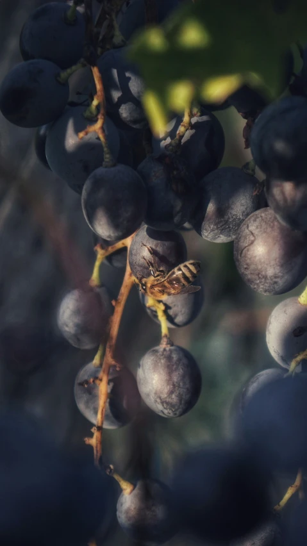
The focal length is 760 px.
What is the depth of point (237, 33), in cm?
8.6
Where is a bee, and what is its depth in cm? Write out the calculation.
Position in the image: (169, 279)
Opposite edges: (138, 280), (197, 275)
Apparent size = √((197 - 138)² + (280 - 275)²) = 59 px
Real size ≈ 1.2 cm
Depth = focal length × real size / apparent size = 760 × 1.2 / 59 = 15.5 cm
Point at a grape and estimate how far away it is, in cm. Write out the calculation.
Position in the image: (77, 149)
Opposite edges: (68, 184), (83, 107)
Apparent size = √((83 - 68)² + (184 - 107)²) = 78 px
Real size ≈ 1.5 cm
Depth = focal length × real size / apparent size = 760 × 1.5 / 78 = 14.6 cm
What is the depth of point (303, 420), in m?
0.145
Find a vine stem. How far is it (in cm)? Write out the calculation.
Position in the image: (109, 359)
Opposite edges: (96, 464), (132, 236)
Apparent size = √((132 - 96)² + (464 - 236)²) = 231 px
Real size ≈ 5.0 cm
Depth = focal length × real size / apparent size = 760 × 5.0 / 231 = 16.5 cm
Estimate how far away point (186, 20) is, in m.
0.087
